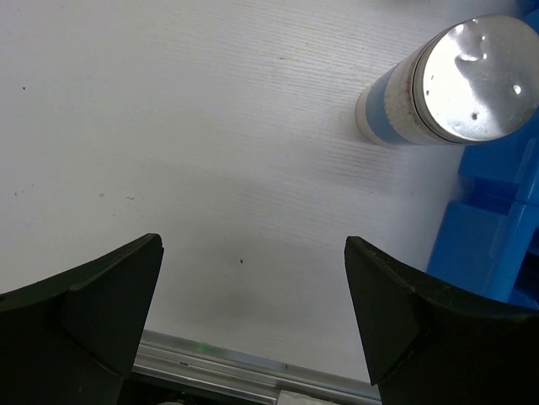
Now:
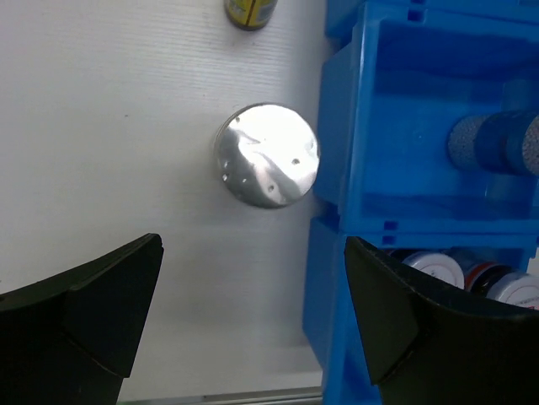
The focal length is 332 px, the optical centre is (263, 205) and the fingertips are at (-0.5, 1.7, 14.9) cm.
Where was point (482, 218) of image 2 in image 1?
out of view
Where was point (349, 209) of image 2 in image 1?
[536, 175]
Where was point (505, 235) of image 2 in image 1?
out of view
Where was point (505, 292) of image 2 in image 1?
out of view
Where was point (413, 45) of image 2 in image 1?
out of view
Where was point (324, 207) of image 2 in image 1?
[469, 190]
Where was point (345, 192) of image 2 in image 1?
[534, 156]
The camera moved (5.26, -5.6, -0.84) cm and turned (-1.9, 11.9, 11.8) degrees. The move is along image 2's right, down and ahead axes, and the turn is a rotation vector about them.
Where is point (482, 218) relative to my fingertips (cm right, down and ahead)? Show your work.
In image 1: out of view, so can't triangulate
Depth by eye ≈ 25.9 cm
Right of the camera ≈ 17.3 cm
Down from the camera ≈ 1.0 cm
From the fingertips = (right, down, depth) - fingertips = (17.3, 1.0, 25.9) - (-0.5, 1.7, 14.9) = (17.8, -0.7, 11.0) cm
Between the fingers? no
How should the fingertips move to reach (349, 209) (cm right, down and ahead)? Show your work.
In image 1: (536, 175)
Lens distortion: small
With the camera's turn undone = (536, 175) rotated by (1.9, -11.9, -11.8) degrees = (427, 126)
Parallax in y = 126 - 209 = -83 px
Pixels from centre = 126 - 205 = -79 px
Depth = (focal length × move down - pixels from centre × move ahead) / parallax = (332 × (-5.6) - (-79) × (-0.84)) / (-83) = (-1859.2 - 66.36) / (-83) = -1925.56 / (-83) = 23.2 cm
Right of the camera = (x - centre x) × depth / focal length = (349 - 263) × 23.2 / 332 = 6.0 cm
Down from the camera = (y - centre y) × depth / focal length = (209 - 205) × 23.2 / 332 = 0.3 cm
From the fingertips = (right, down, depth) - fingertips = (6.0, 0.3, 23.2) - (-0.5, 1.7, 14.9) = (6.5, -1.4, 8.3) cm
Between the fingers? no
